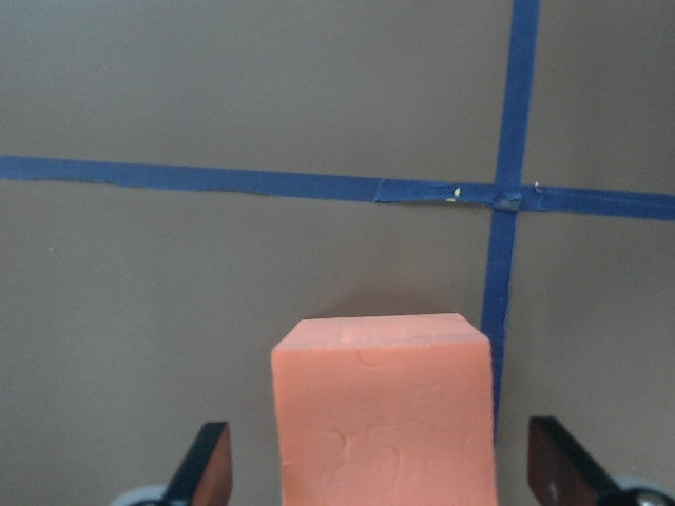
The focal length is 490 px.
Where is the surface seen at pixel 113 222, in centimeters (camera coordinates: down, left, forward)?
(-1.3, 9.3, 20.2)

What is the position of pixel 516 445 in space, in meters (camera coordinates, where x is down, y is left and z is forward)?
(0.074, -0.069, 0.190)

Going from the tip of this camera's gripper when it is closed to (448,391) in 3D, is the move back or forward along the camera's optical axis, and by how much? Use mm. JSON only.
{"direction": "back", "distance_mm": 29}

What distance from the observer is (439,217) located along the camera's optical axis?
191 mm

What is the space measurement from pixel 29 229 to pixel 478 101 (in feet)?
0.63

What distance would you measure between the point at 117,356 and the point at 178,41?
13.2 cm

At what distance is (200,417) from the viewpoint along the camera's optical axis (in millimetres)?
200

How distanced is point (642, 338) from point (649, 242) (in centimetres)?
3.7

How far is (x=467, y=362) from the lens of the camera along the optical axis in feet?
0.43

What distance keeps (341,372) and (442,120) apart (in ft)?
0.36

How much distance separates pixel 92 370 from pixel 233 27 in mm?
152

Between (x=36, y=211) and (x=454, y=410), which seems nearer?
(x=454, y=410)

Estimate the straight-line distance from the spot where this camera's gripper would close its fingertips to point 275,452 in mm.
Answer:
57

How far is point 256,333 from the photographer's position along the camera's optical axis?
0.648ft

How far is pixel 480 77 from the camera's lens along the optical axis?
190 mm

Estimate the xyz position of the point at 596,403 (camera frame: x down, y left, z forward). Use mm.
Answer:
(57, -99, 187)

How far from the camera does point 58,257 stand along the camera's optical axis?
20.4 centimetres

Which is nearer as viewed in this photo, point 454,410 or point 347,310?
point 454,410

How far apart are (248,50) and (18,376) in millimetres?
167

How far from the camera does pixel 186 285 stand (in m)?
0.20

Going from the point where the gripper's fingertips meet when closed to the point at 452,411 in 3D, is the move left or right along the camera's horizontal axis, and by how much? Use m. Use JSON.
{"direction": "right", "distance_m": 0.018}

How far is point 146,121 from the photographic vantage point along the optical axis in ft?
0.66

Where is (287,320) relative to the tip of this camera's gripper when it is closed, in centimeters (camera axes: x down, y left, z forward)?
(-3.1, 3.3, 3.6)

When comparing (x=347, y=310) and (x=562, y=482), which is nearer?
(x=562, y=482)

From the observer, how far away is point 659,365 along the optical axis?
0.19 m
